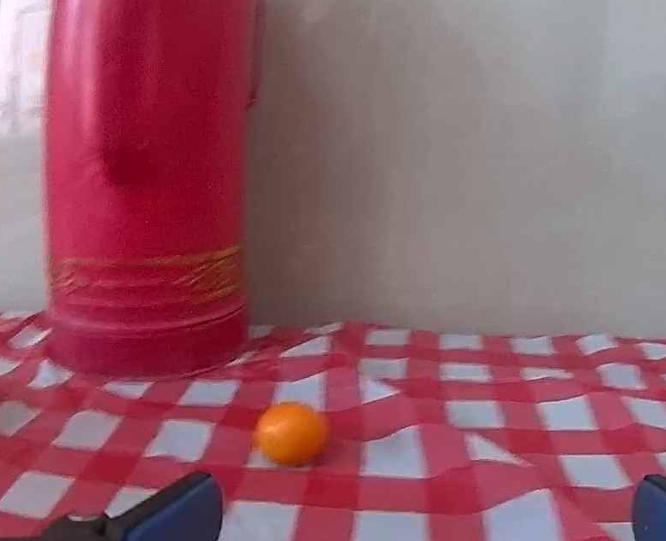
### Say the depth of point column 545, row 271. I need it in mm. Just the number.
506

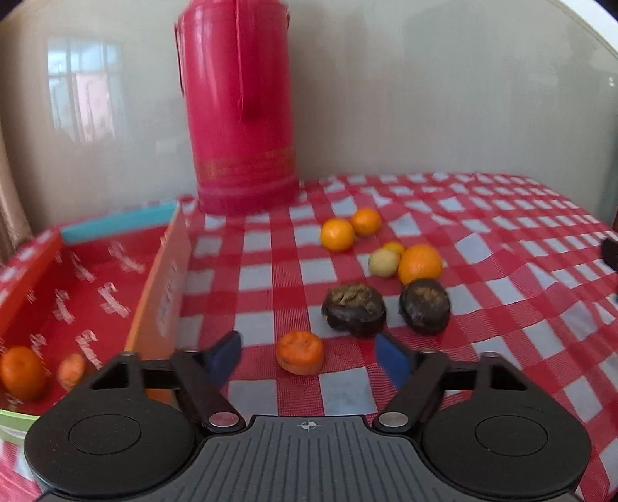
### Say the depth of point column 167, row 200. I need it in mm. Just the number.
478

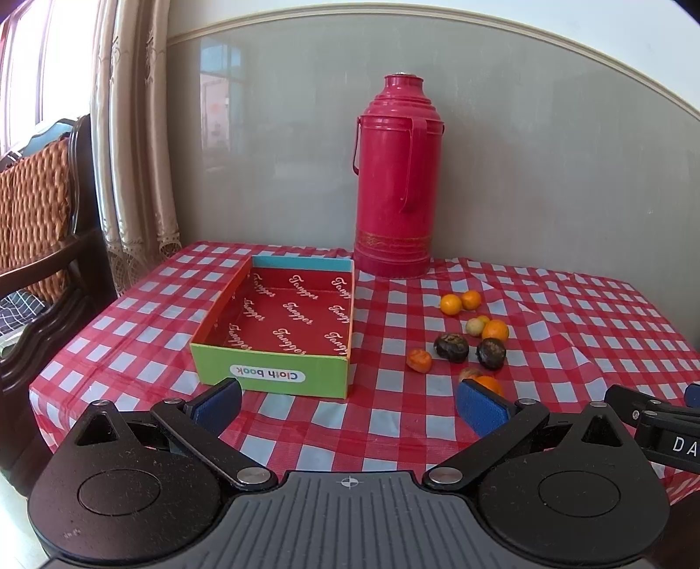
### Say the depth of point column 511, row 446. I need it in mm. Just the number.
69

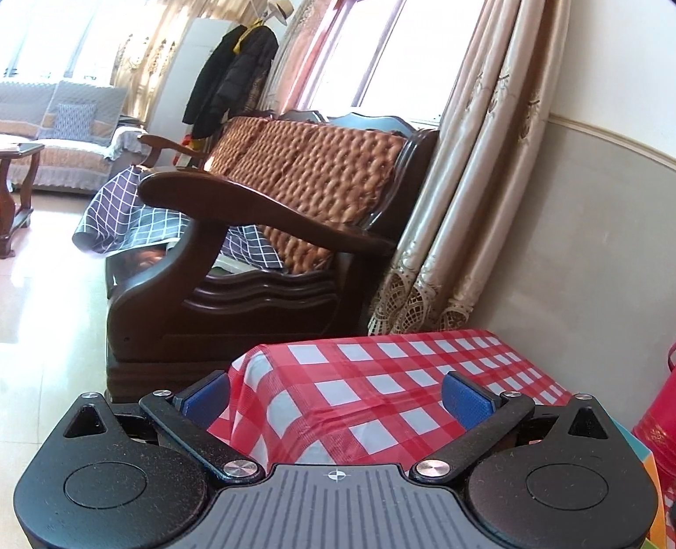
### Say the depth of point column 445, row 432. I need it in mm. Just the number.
270

